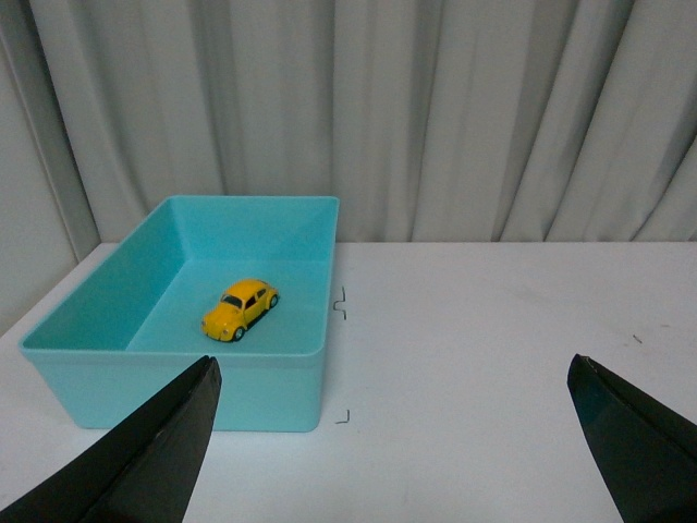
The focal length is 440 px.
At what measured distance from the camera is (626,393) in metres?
0.085

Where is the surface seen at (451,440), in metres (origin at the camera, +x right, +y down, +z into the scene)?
(0.092, 0.154, 0.385)

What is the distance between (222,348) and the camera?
0.472 metres

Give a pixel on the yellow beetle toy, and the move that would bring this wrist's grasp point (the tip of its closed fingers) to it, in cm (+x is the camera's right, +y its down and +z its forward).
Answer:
(241, 311), offset (-12.4, 2.5, 36.6)

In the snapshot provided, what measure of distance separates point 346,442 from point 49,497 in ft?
1.128

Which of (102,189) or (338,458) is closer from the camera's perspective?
(338,458)

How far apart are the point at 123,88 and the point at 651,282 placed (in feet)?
2.514

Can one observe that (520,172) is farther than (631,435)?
Yes

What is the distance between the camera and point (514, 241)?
2.152ft

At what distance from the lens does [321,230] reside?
1.929 feet

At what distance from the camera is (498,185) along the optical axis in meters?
0.604

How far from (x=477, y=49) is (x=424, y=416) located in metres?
0.418

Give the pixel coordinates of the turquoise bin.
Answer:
(267, 391)

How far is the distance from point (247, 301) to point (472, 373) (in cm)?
25.1

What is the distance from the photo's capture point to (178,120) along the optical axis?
0.540 m

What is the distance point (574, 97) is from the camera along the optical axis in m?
0.541

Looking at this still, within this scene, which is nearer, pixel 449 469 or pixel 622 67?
pixel 449 469

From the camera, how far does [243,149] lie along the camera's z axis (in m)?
0.572

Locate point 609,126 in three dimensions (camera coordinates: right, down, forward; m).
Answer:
(0.336, -0.181, 0.555)
